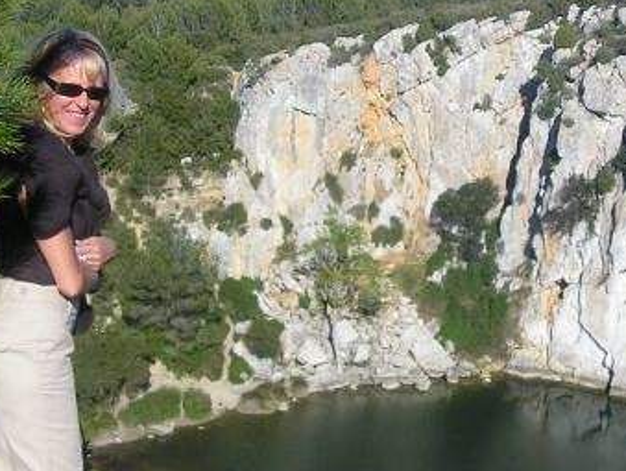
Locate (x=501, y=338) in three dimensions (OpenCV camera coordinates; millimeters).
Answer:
(6200, 3393, 33512)

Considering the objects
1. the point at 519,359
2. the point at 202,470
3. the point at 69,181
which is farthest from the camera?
the point at 519,359

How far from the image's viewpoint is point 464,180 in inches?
1409

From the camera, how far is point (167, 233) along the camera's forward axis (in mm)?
33815

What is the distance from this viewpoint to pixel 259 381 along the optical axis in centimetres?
3201

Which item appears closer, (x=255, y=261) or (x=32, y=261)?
(x=32, y=261)

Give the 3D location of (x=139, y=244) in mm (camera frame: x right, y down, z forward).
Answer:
(-5457, 260, 33413)

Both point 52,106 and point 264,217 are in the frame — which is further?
point 264,217

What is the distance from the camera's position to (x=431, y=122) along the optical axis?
35.6 m

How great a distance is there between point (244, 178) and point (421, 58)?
24.3 feet

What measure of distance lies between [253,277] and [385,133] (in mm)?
6847

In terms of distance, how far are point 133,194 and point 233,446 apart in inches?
410

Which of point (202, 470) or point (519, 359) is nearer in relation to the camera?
point (202, 470)

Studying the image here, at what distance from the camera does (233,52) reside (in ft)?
126

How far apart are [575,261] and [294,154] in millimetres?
10184

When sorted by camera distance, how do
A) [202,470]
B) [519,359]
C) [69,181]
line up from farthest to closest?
1. [519,359]
2. [202,470]
3. [69,181]

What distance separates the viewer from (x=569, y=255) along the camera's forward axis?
33.4 m

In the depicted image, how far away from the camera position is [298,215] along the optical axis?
3546 centimetres

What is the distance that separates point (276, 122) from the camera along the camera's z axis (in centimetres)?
3516

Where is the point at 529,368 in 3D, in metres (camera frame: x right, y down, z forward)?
(7.03, 4.32, 33.10)

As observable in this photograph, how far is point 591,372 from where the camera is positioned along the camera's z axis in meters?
32.3

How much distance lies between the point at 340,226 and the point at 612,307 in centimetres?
938

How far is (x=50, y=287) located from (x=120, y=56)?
32.8 meters
